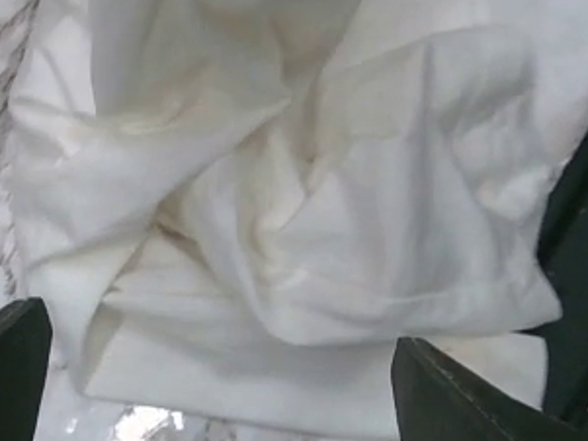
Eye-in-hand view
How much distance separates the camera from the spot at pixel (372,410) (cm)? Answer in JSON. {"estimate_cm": 34.0}
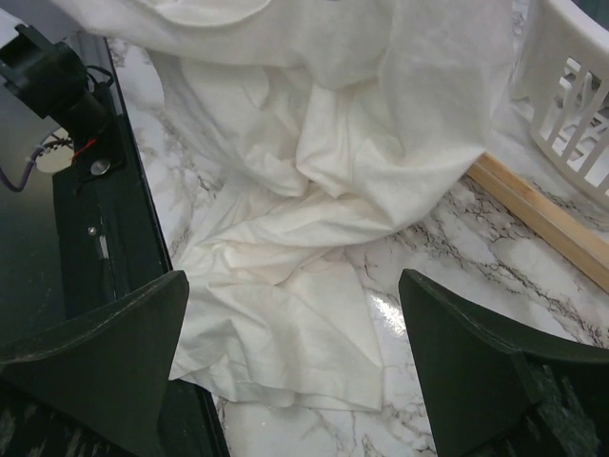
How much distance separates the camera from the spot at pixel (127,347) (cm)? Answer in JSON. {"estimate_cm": 10.0}
